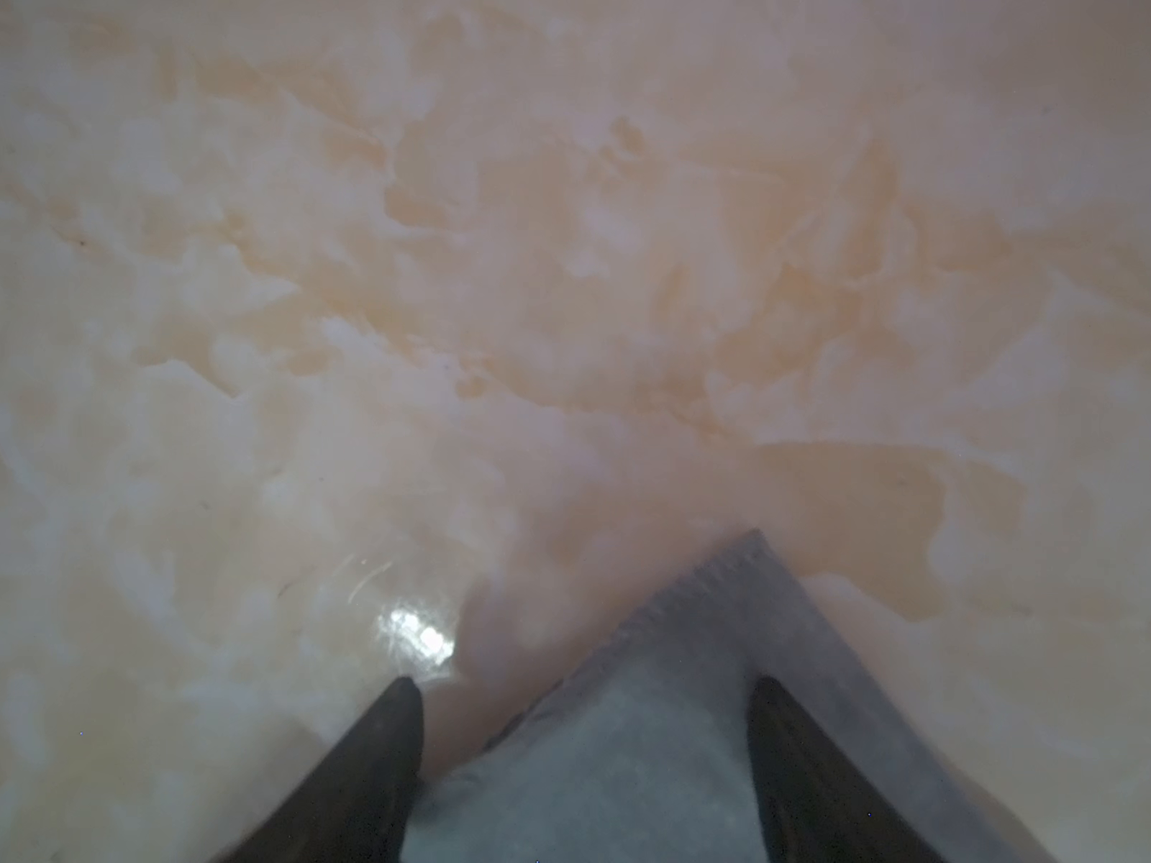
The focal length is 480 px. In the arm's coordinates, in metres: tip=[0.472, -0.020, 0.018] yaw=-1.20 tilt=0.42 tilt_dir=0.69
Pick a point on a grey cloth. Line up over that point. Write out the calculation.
Grey cloth: pixel (619, 774)
Spot straight below the gripper: (579, 692)
Error right in the image ≈ 0.008 m
Error up in the image ≈ -0.015 m
Image right, in the arm's axes = (cos(yaw), sin(yaw)) = (cos(-1.20), sin(-1.20)) = (0.362, -0.932)
Image up, in the arm's axes = (-sin(yaw), cos(yaw)) = (0.932, 0.362)
Move = error right × image right + error up × image up = 0.008 × (0.362, -0.932) + (-0.015) × (0.932, 0.362) = (-0.011, -0.013) m
Target = tip + move = (0.472, -0.020) + (-0.011, -0.013) = (0.461, -0.033) m
Length of the move = √((-0.011)² + (-0.013)²) = 0.017 m
Lined up already (within 0.02 m)? 0.017 < 0.02, so yes
